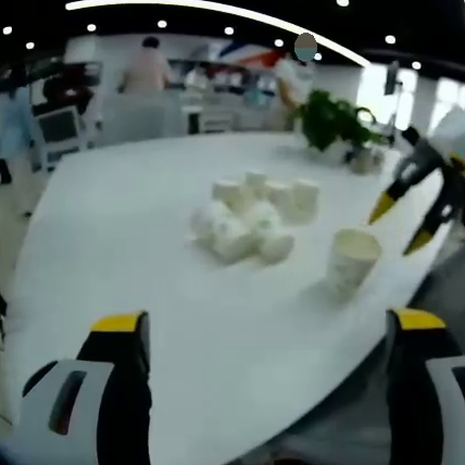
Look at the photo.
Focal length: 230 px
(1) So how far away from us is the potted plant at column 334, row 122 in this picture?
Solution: 79.3 cm
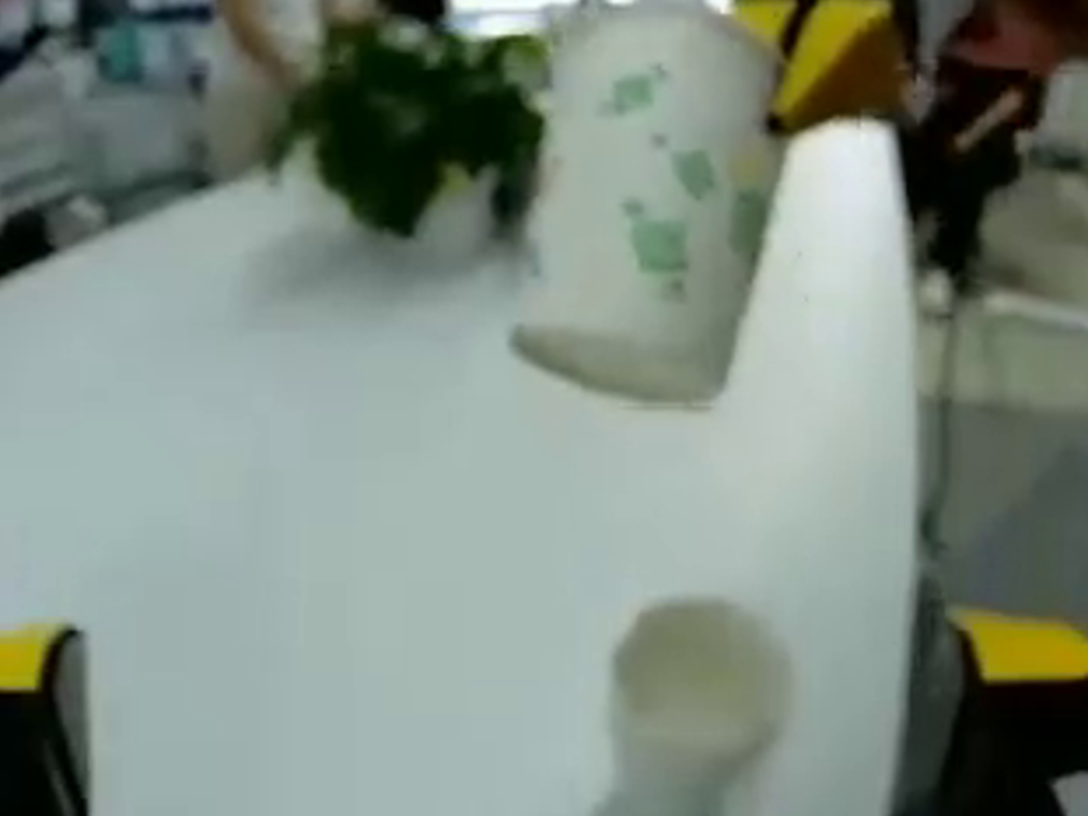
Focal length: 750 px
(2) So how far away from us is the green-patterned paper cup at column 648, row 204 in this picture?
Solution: 15.4 cm
